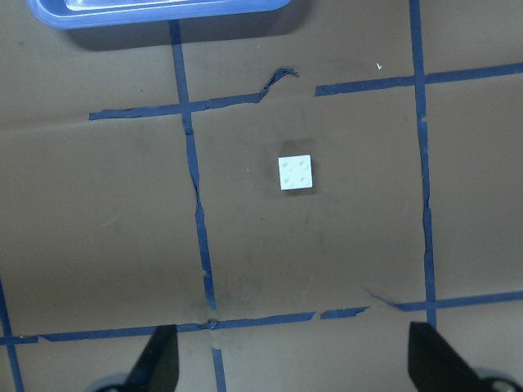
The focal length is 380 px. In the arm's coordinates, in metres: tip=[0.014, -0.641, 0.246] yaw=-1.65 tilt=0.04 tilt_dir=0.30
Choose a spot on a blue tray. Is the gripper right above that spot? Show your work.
Blue tray: at (60, 14)
Where the gripper would land: (278, 232)
Gap right in the picture ≈ -0.202 m
Gap up in the picture ≈ 0.221 m
Picture right, in the arm's axes = (cos(yaw), sin(yaw)) = (cos(-1.65), sin(-1.65)) = (-0.079, -0.997)
Picture up, in the arm's axes = (-sin(yaw), cos(yaw)) = (0.997, -0.079)
Move = gap right * picture right + gap up * picture up = -0.202 * (-0.079, -0.997) + 0.221 * (0.997, -0.079) = (0.236, 0.184) m
Target = tip + move = (0.014, -0.641) + (0.236, 0.184) = (0.250, -0.457) m
Length of the move = sqrt(0.236^2 + 0.184^2) = 0.299 m
Lined up (within 0.02 m)? 0.299 >= 0.02, so no
